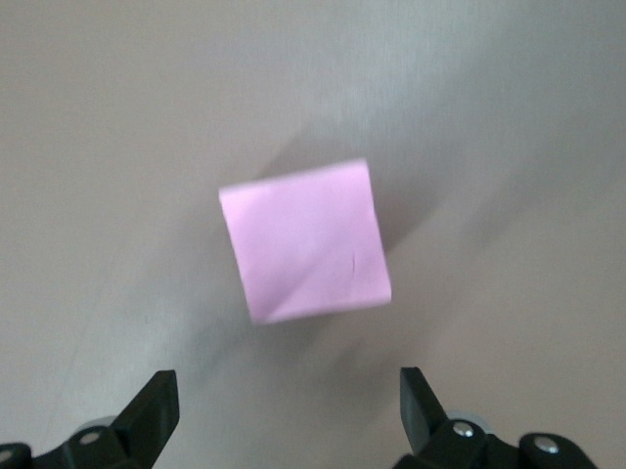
* **range to the surface at (x=525, y=210) (centimetres):** 20.9
* **depth of the surface at (x=233, y=385) (centimetres):** 24.2
* **d(the surface at (x=233, y=385), the surface at (x=285, y=362)) (centimetres):** 3.8
* **camera range to the surface at (x=285, y=362) (centimetres):** 23.6
* **the surface at (x=226, y=352) distance to camera (centimetres):** 23.7
* **the surface at (x=352, y=418) camera range (centimetres):** 24.2
* **lens-to-surface at (x=216, y=268) distance (centimetres):** 22.7
